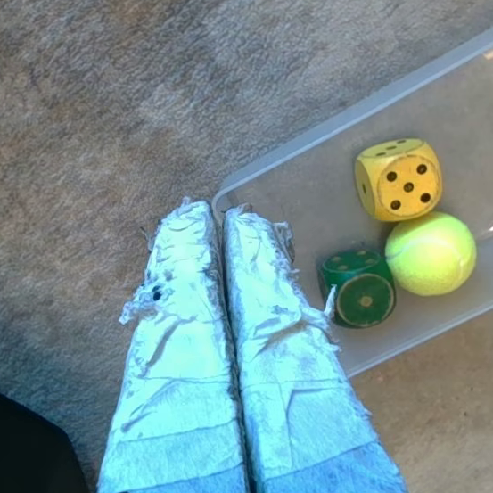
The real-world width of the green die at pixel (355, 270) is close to 4.5 centimetres.
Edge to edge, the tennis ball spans 6.3 centimetres.
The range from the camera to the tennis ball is 42.5 centimetres.
